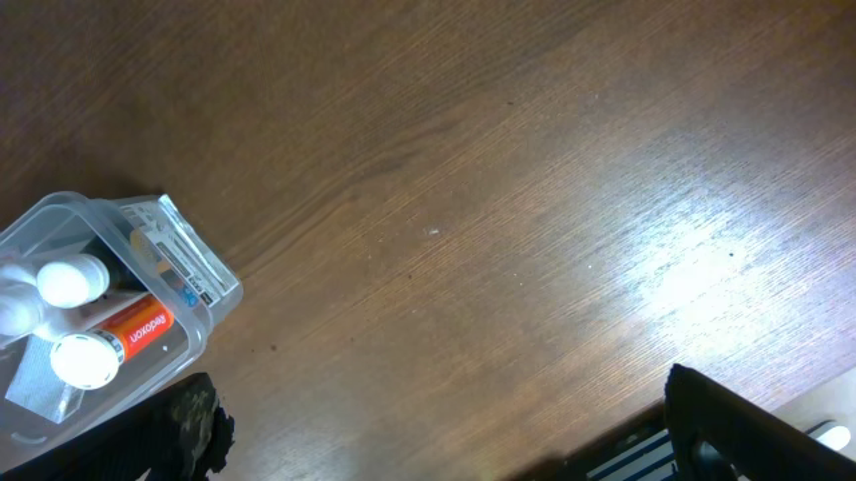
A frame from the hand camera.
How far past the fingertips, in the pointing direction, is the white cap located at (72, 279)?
146 millimeters
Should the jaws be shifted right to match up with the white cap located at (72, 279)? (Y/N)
N
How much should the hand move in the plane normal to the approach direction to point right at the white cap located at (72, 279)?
left: 207 millimeters, down: 56 millimeters
